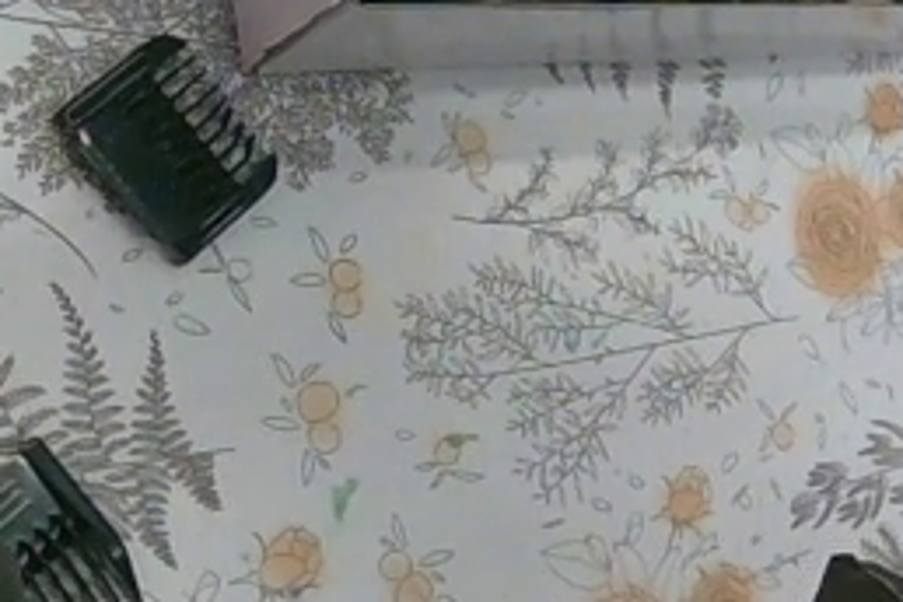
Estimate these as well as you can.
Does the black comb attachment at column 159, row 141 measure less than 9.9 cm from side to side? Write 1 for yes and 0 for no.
1
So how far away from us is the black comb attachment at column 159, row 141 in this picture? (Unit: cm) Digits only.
35.1
